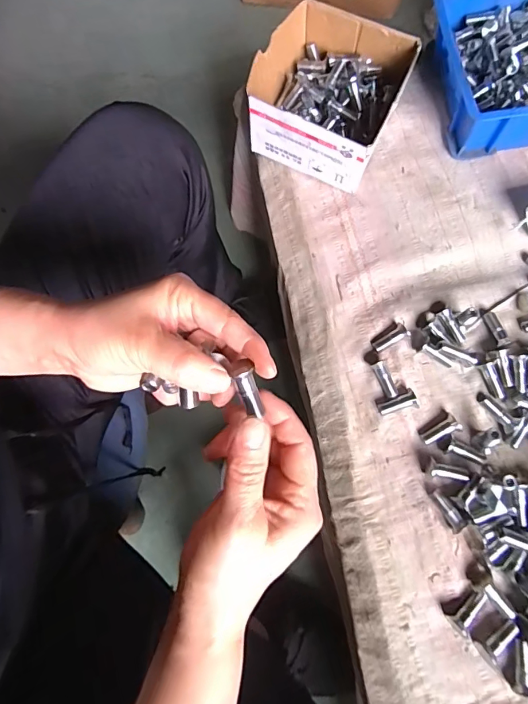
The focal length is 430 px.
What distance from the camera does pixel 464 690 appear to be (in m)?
0.37

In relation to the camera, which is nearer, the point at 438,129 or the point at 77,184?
the point at 77,184

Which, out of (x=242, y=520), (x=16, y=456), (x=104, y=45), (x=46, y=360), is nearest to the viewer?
(x=242, y=520)

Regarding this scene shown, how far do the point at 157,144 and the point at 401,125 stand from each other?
291mm

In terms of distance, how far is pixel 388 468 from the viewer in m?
0.40

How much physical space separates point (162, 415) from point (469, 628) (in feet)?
1.59

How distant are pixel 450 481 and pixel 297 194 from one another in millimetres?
318

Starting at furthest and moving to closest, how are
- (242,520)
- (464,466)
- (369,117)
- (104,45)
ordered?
(104,45)
(369,117)
(464,466)
(242,520)

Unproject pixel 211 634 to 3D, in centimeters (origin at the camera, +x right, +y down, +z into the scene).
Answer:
(-2.5, 13.9, 23.8)

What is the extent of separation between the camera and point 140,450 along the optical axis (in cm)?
56.6

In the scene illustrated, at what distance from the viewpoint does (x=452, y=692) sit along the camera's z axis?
36.9cm

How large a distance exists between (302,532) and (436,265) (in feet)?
1.02

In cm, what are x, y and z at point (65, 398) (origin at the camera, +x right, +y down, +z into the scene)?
(-19.2, 4.2, 43.8)

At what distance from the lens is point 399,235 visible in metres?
0.44

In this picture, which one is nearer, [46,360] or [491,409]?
[46,360]

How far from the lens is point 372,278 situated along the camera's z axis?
43.6 centimetres

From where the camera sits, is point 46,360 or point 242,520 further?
point 46,360

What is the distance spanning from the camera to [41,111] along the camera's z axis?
0.85 meters

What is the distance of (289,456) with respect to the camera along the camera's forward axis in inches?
10.27

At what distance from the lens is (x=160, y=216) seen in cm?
38.1

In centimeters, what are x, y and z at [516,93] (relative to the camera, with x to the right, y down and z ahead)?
(26.8, -27.4, 41.7)

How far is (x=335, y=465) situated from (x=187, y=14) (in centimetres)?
103.8

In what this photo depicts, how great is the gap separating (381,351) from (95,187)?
0.985 feet
